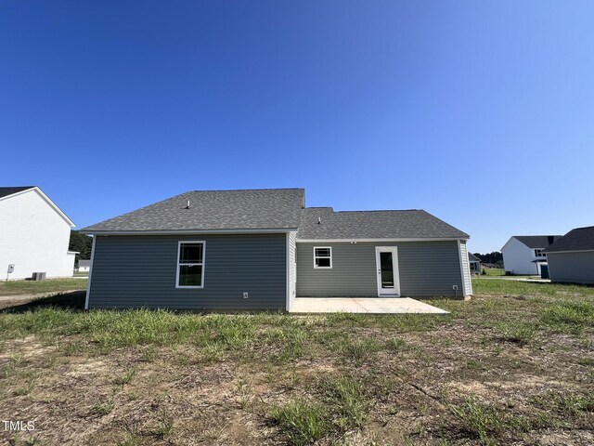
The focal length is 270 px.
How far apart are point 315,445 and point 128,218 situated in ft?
34.4

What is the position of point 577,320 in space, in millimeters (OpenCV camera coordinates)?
(7576, 2617, 7160)

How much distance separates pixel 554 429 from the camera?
8.79 ft

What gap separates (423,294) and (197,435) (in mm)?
11326

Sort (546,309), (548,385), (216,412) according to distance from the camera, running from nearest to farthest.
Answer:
(216,412), (548,385), (546,309)

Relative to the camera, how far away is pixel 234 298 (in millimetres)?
8914

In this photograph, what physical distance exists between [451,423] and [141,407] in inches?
138

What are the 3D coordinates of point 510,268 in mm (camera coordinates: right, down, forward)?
(33087, 7136, 41219)

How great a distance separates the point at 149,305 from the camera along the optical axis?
9.04m

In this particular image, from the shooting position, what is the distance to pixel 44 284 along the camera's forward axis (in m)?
17.8

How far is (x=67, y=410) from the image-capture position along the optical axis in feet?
10.3

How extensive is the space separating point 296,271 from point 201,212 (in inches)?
198

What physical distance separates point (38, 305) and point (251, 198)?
8.97 meters

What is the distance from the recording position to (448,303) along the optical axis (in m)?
10.3

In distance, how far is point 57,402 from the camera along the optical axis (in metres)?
3.30

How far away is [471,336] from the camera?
596cm

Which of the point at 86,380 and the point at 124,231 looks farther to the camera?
the point at 124,231

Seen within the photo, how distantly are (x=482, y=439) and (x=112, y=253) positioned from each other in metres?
10.8

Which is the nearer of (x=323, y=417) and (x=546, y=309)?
(x=323, y=417)

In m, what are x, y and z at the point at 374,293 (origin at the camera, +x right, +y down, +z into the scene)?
(3.53, 3.19, 12.08)

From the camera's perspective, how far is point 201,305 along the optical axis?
8969 mm

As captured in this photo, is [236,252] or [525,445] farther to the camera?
[236,252]

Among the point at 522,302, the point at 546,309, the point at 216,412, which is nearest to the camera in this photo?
the point at 216,412
